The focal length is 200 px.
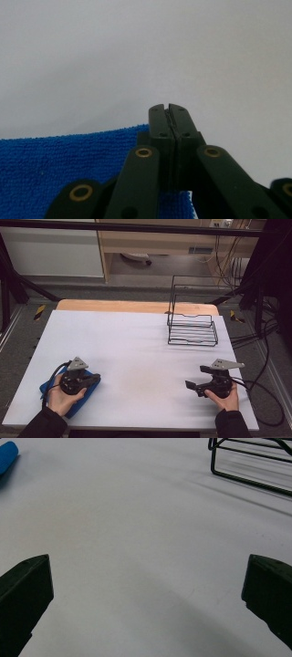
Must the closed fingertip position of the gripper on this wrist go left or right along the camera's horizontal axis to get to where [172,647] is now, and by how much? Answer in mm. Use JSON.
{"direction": "right", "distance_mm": 19}

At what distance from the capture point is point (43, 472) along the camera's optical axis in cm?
32.0

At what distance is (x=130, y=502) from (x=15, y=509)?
169mm

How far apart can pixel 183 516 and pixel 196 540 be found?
3.3 centimetres

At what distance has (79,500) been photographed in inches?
9.94

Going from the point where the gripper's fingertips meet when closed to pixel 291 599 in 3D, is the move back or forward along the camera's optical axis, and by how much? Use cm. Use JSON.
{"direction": "back", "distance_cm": 4.1}

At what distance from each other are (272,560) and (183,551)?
0.318 feet

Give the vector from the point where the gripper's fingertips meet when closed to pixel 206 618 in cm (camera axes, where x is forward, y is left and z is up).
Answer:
(2.9, -4.3, -4.3)

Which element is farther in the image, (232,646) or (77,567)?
(77,567)

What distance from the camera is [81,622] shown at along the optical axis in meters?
0.15

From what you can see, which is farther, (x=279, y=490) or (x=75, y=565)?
(x=279, y=490)

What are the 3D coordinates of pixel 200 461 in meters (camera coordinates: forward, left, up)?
(0.266, -0.070, 0.113)

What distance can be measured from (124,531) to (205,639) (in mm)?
122

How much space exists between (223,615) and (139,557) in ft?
0.27

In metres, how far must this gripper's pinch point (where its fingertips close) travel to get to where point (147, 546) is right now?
0.08

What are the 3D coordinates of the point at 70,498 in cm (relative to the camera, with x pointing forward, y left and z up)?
(25.9, 10.2, 6.6)

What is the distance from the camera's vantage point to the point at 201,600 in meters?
0.15

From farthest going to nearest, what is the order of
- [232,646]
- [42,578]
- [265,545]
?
[265,545] > [232,646] > [42,578]

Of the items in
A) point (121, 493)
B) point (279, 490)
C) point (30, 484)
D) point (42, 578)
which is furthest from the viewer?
point (30, 484)

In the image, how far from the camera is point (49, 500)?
10.38 inches

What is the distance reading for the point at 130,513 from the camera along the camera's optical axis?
22.2cm

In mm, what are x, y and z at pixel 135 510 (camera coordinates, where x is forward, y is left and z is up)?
(224, 12, 42)

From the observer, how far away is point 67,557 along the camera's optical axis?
19.5 centimetres

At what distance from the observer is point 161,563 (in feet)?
0.57

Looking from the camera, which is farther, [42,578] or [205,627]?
[205,627]

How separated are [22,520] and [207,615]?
24.3 centimetres

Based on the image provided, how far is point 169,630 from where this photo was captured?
0.14 m
